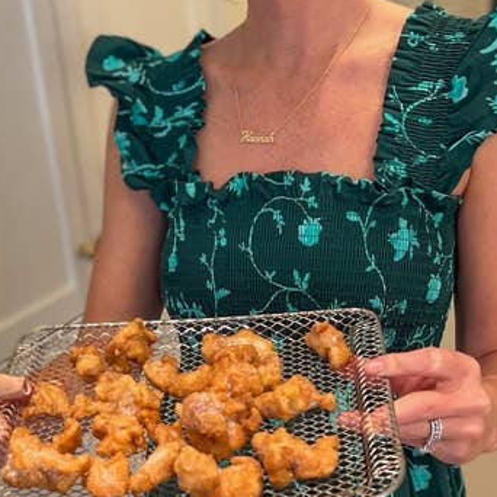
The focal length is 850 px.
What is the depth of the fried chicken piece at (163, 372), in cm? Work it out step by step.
Endpoints: (166, 356), (166, 393)
True size ≈ 3.4 cm
Apparent size = 393 − 356 = 37 px
Depth = focal length × true size ÷ apparent size = 850 × 3.4 ÷ 37 = 78.1 cm
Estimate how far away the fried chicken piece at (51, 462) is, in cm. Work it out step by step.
Endpoints: (6, 448), (81, 481)
True size ≈ 6.4 cm
Apparent size = √((81 − 6)² + (481 − 448)²) = 82 px
Depth = focal length × true size ÷ apparent size = 850 × 6.4 ÷ 82 = 66.3 cm
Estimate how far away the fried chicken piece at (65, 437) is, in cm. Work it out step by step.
Endpoints: (80, 422), (59, 451)
True size ≈ 3.1 cm
Apparent size = √((80 − 59)² + (451 − 422)²) = 36 px
Depth = focal length × true size ÷ apparent size = 850 × 3.1 ÷ 36 = 73.2 cm
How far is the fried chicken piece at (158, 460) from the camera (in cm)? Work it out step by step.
Endpoints: (176, 430), (136, 494)
True size ≈ 6.1 cm
Apparent size = √((176 − 136)² + (494 − 430)²) = 75 px
Depth = focal length × true size ÷ apparent size = 850 × 6.1 ÷ 75 = 69.1 cm
